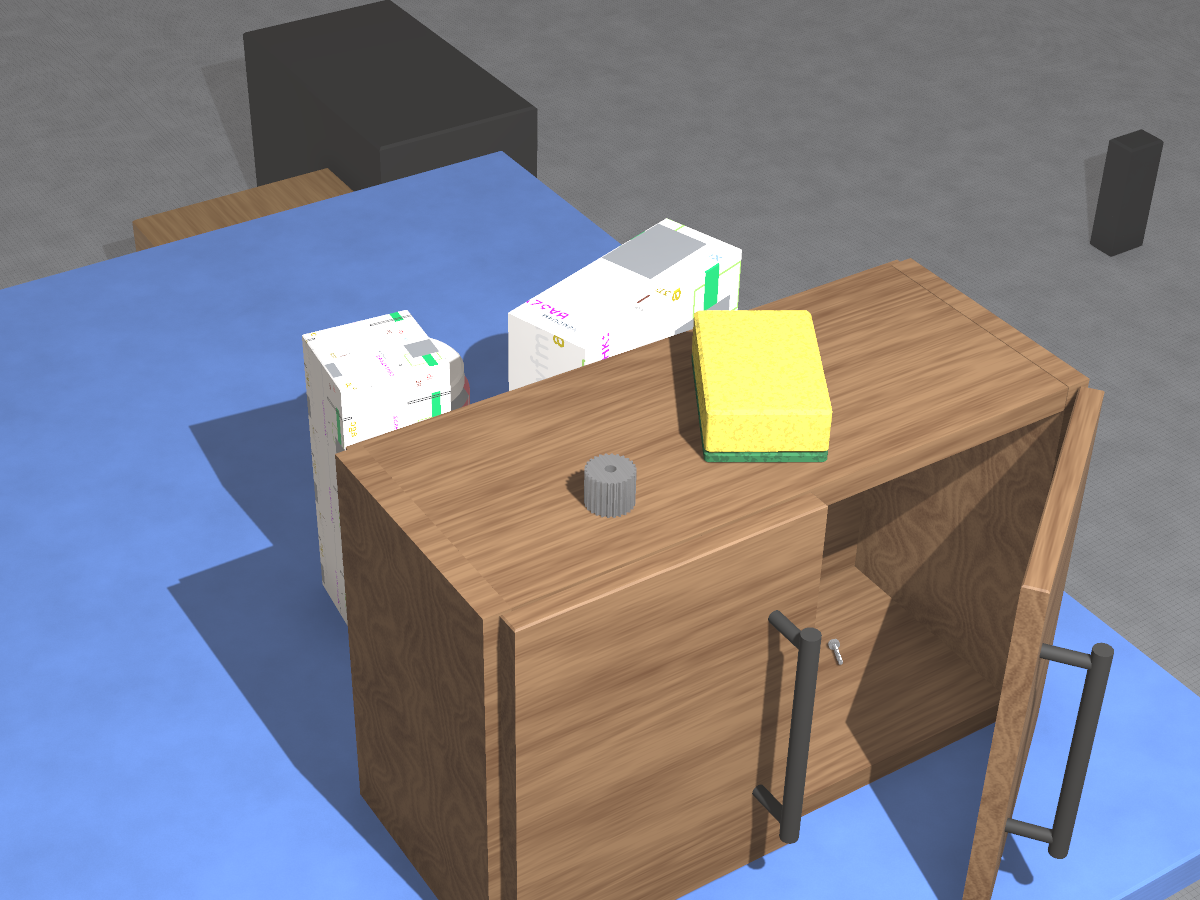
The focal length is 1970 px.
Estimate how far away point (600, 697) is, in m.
0.983
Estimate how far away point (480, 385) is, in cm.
153.5
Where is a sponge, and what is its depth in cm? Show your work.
Pixel: (760, 387)
Edge pixels: (695, 386), (826, 386)
Apparent size = 826 - 695 = 131 px
Actual size ≈ 6.9 cm
Distance from the camera = focal length × actual size / apparent size = 1970 × 6.9 / 131 = 103.8 cm
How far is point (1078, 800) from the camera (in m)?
1.055
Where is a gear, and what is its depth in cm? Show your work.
Pixel: (610, 485)
Edge pixels: (610, 454), (610, 516)
Apparent size = 516 - 454 = 62 px
Actual size ≈ 3.2 cm
Distance from the camera = focal length × actual size / apparent size = 1970 × 3.2 / 62 = 101.7 cm
